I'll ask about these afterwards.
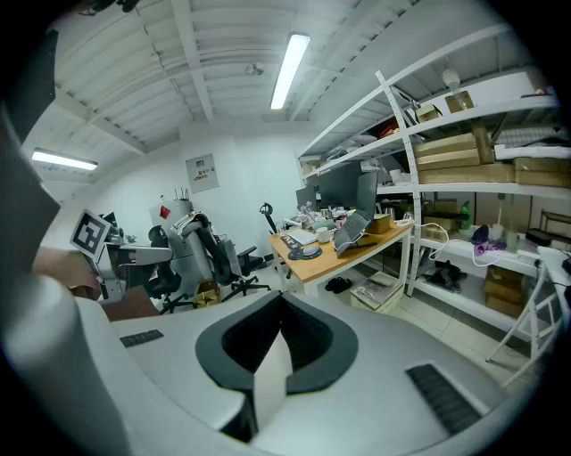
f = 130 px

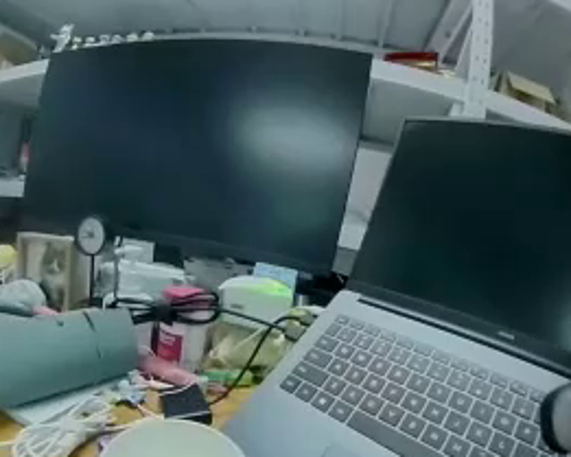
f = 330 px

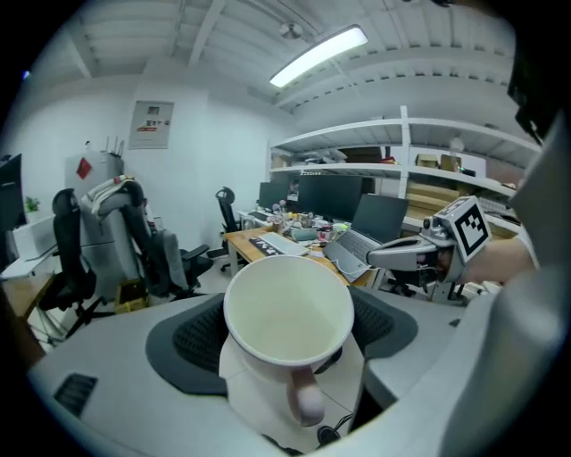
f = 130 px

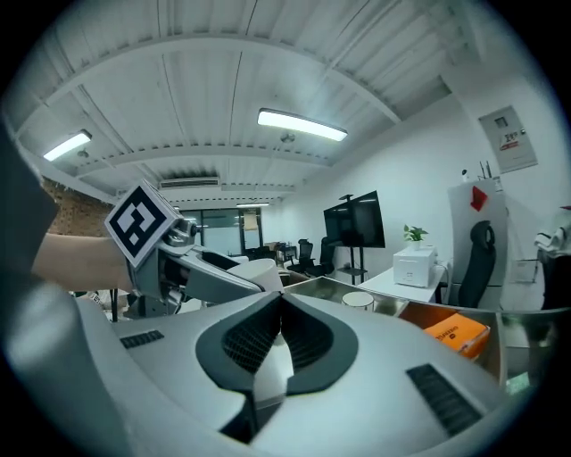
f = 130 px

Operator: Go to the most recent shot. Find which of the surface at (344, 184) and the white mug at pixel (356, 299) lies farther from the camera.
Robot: Farther: the surface at (344, 184)
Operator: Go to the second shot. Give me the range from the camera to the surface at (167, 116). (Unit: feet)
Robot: Depth: 1.8 ft.
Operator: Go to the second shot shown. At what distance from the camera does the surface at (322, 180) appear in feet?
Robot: Looks like 1.7 ft.
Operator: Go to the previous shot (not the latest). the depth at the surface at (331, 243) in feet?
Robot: 2.8 ft, roughly.
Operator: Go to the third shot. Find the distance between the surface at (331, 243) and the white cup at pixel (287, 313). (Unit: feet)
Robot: That's roughly 2.7 ft.
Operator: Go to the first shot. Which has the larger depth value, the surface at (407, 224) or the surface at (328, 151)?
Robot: The surface at (328, 151).
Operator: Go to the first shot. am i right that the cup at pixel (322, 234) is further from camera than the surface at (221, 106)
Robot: no
